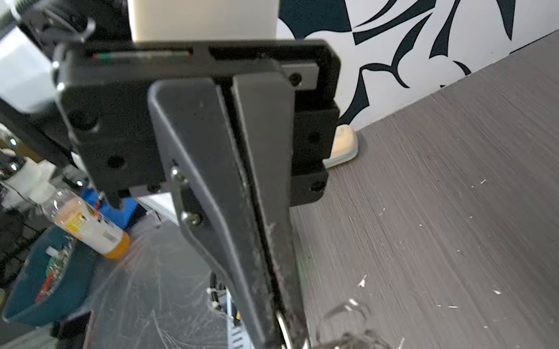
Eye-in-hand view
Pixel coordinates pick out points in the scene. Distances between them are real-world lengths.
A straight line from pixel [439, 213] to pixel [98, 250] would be 70 cm long.
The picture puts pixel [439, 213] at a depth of 48 cm.
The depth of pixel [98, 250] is 74 cm.
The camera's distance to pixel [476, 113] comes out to 59 cm.
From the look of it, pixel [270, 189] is 10 cm from the camera.
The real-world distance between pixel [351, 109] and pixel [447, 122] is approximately 22 cm.
